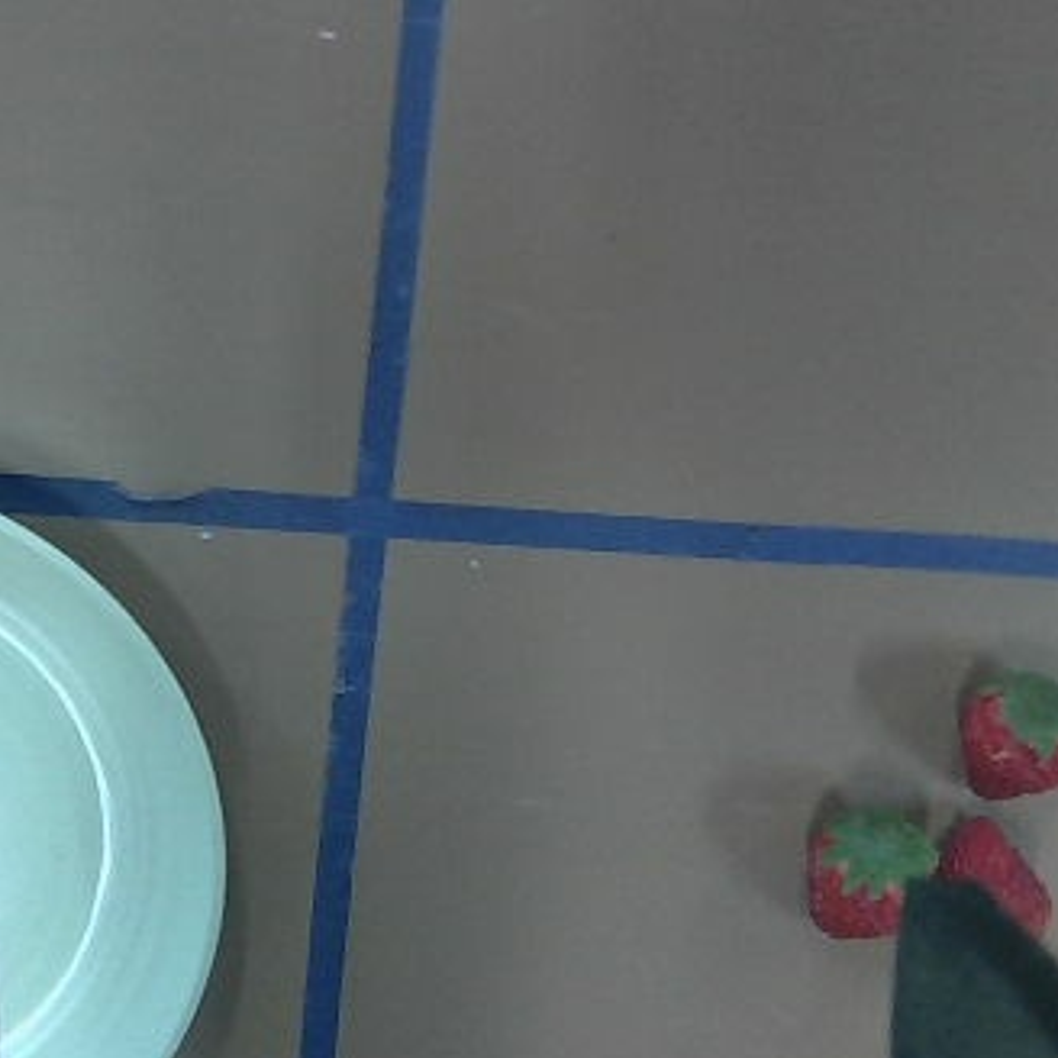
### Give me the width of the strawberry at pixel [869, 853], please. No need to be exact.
3 centimeters

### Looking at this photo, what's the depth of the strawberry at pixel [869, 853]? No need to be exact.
38 centimeters

